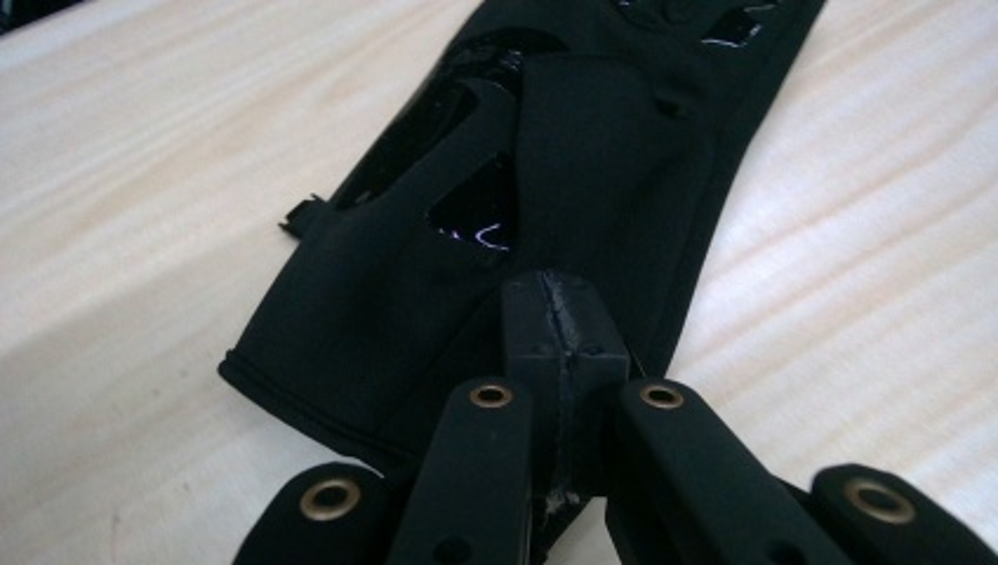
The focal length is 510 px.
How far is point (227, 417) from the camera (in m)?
0.12
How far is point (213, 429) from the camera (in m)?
0.12
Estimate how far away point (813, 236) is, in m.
0.13
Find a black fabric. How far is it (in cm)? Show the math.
Position in the image: (573, 128)
Endpoints: (394, 123), (690, 288)
Apparent size = sqrt((690 - 394)^2 + (288 - 123)^2) = 339 px
Physical size: about 8.4 cm
Depth = focal length * physical size / apparent size = 510 * 8.4 / 339 = 12.6 cm
